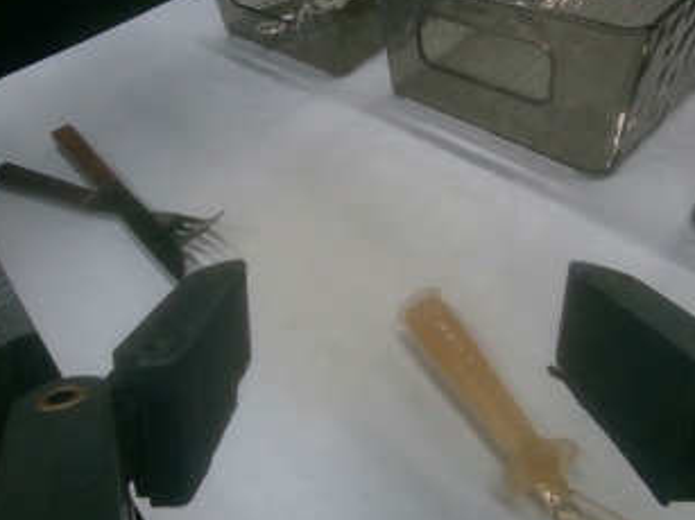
Measured in 3D, the distance from the point at (376, 401) to the point at (107, 64) is 40 cm.
How much farther the point at (675, 26) is than the point at (164, 435) from the camera: 13 cm.
The distance from the camera to the point at (80, 358) is 23 cm.
Checking the point at (107, 64) against the point at (376, 401), the farther from the camera turns out to be the point at (107, 64).
As far as I can tell, the point at (440, 14) is 25 cm from the camera.
The point at (39, 159) has a depth from the camera of 35 cm.
Between the point at (440, 14) and the point at (675, 26), the distance is 11 cm.
